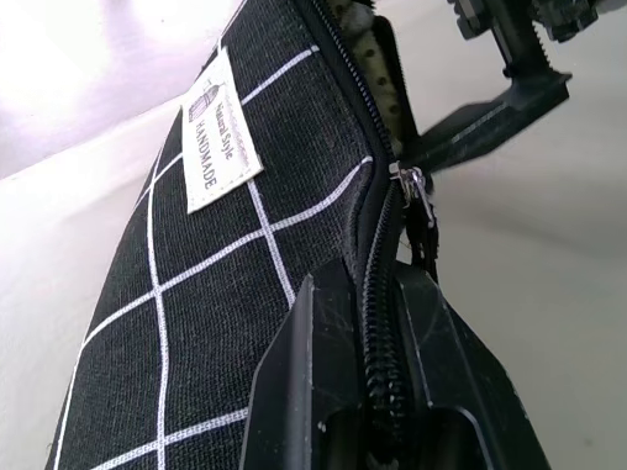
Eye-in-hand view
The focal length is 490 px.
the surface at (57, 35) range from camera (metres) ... 0.395
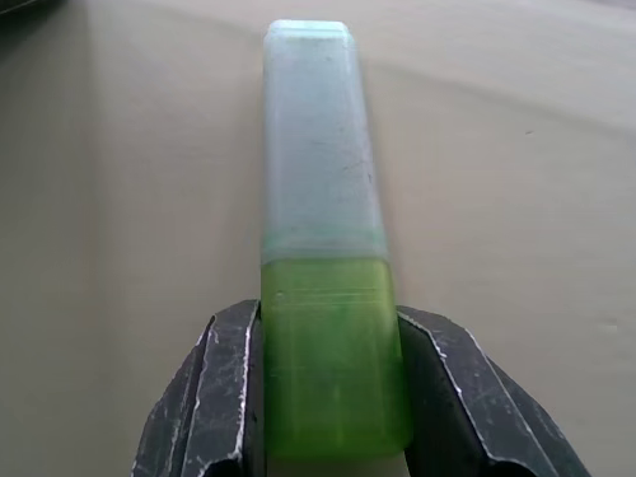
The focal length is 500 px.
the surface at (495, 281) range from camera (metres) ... 0.115
